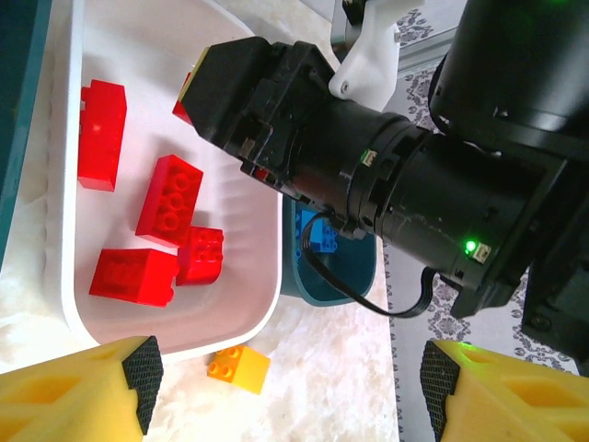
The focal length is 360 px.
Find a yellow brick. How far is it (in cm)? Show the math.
Location: (237, 366)
Edges: (214, 356), (265, 375)
Size in the image = sqrt((265 - 214)**2 + (375 - 356)**2) = 54 px
True size ~ 4.8 cm
Distance from the camera = focal length * true size / size in the image = 360 * 4.8 / 54 = 32.0 cm
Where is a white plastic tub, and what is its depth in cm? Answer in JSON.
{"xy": [144, 45], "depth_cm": 27.9}
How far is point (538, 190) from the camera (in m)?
0.119
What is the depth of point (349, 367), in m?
0.496
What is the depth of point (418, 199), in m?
0.145
